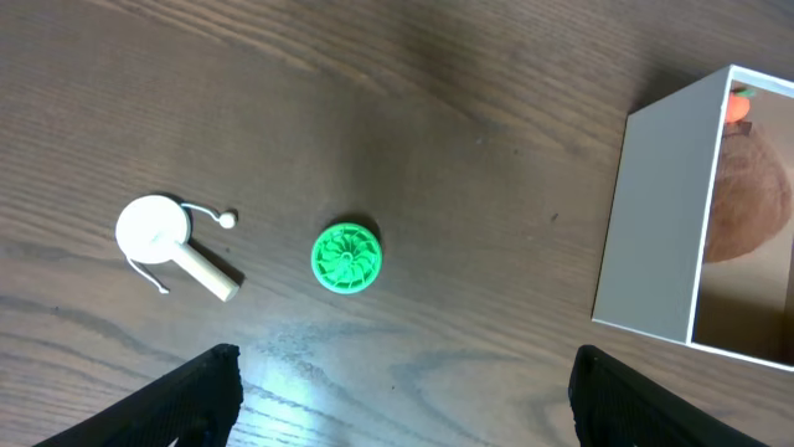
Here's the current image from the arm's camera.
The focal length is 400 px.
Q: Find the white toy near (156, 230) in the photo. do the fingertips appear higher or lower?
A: lower
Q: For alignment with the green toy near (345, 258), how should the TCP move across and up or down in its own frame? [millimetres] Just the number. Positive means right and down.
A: (-39, 81)
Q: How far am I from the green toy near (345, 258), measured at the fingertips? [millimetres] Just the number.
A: 206
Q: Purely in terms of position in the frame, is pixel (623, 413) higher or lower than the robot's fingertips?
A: lower
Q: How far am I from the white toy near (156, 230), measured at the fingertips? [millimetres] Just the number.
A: 272
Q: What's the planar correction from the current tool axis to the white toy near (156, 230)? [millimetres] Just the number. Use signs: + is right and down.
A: (-180, 63)
